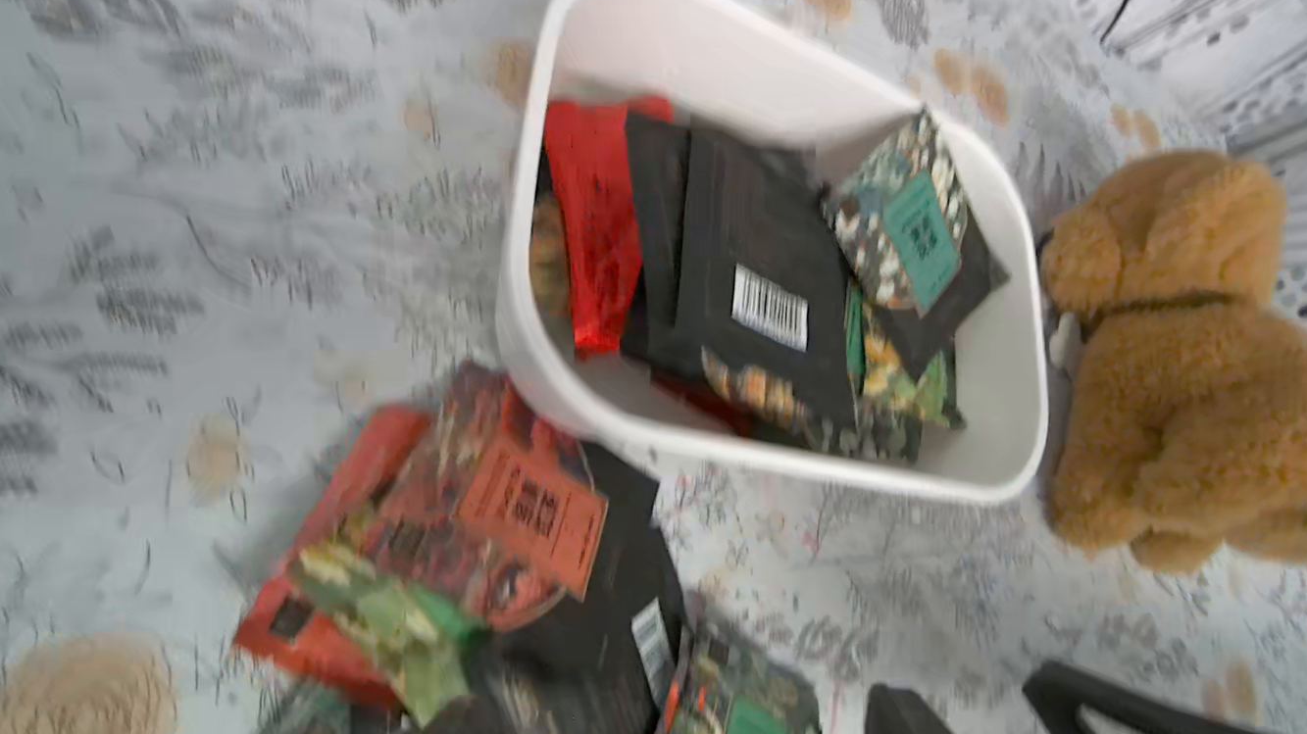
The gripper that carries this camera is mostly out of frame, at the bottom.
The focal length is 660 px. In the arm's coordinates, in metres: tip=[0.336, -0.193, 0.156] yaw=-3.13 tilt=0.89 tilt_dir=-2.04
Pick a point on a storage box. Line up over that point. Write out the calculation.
Storage box: pixel (642, 29)
Going straight down, the gripper lands at: (461, 638)
Offset right in the picture ≈ 0.043 m
Offset up in the picture ≈ 0.204 m
Picture right, in the arm's axes = (cos(yaw), sin(yaw)) = (cos(-3.13), sin(-3.13)) = (-1.000, -0.012)
Picture up, in the arm's axes = (-sin(yaw), cos(yaw)) = (0.012, -1.000)
Move = offset right × picture right + offset up × picture up = 0.043 × (-1.000, -0.012) + 0.204 × (0.012, -1.000) = (-0.041, -0.205) m
New position = tip + move = (0.336, -0.193) + (-0.041, -0.205) = (0.295, -0.398) m
Distance to move = √((-0.041)² + (-0.205)²) = 0.209 m
Lined up already (within 0.02 m)? 0.209 ≥ 0.02, so no
